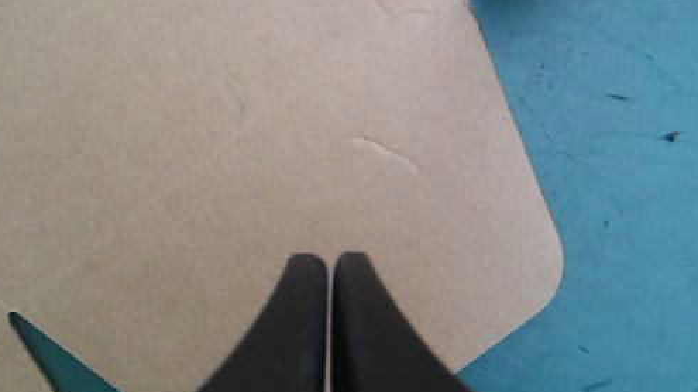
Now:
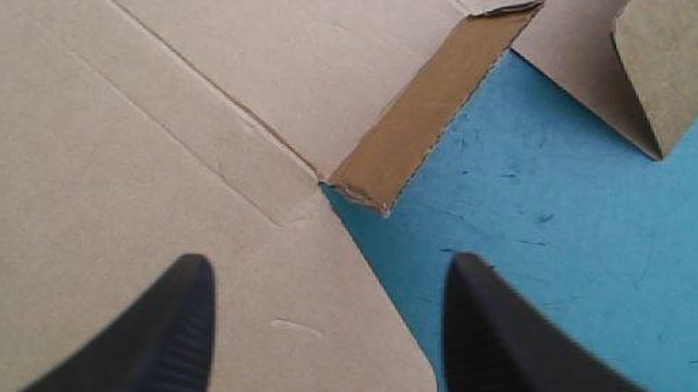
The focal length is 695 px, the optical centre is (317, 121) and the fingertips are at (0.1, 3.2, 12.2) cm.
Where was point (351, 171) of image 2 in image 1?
out of view
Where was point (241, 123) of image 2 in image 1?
out of view
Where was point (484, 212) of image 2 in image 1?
[684, 56]
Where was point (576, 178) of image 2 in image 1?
out of view
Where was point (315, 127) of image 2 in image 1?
out of view
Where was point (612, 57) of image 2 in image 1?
out of view
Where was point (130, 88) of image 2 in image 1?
out of view
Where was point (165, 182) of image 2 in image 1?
out of view
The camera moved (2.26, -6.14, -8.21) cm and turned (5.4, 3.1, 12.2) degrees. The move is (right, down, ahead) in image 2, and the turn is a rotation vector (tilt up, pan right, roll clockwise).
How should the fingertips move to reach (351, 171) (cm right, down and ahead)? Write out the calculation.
In image 1: out of view, so can't triangulate
Depth by eye ≈ 28.6 cm
Right of the camera = (x - centre x) · depth / focal length = (351 - 317) · 28.6 / 695 = 1.4 cm
Down from the camera = (y - centre y) · depth / focal length = (171 - 121) · 28.6 / 695 = 2.1 cm
Offset = (right, down, depth) - fingertips = (1.4, 2.1, 28.6) - (0.1, 3.2, 12.2) = (1.3, -1.1, 16.4) cm
Between the fingers? no
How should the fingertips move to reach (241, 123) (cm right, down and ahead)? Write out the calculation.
In image 1: out of view, so can't triangulate
Depth by eye ≈ 30.7 cm
Right of the camera = (x - centre x) · depth / focal length = (241 - 317) · 30.7 / 695 = -3.4 cm
Down from the camera = (y - centre y) · depth / focal length = (123 - 121) · 30.7 / 695 = 0.1 cm
Offset = (right, down, depth) - fingertips = (-3.4, 0.1, 30.7) - (0.1, 3.2, 12.2) = (-3.5, -3.1, 18.5) cm
Between the fingers? no
